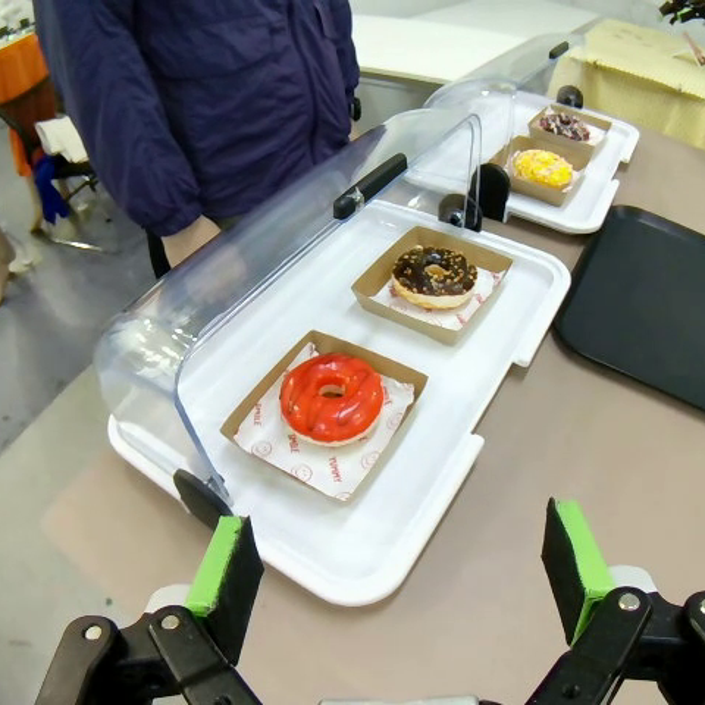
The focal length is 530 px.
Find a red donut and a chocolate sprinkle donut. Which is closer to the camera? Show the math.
Red donut: pixel (332, 395), depth ≈ 46.7 cm
Chocolate sprinkle donut: pixel (426, 270), depth ≈ 57.8 cm
Depths: 46.7 < 57.8
Closer: red donut
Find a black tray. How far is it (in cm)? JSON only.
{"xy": [664, 301], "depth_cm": 58.3}
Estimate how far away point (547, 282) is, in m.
0.594
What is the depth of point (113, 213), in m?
2.472
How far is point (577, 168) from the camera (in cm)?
79.3
